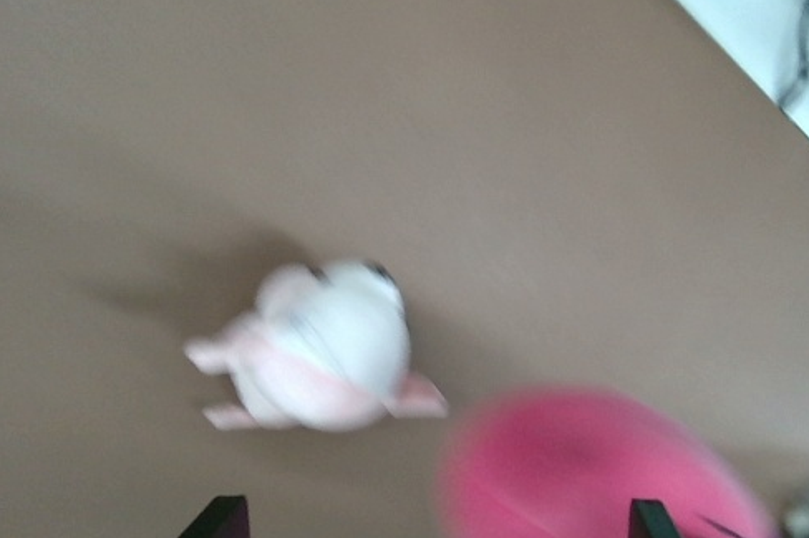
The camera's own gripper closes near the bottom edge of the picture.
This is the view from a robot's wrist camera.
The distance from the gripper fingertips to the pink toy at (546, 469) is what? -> approximately 5.4 cm
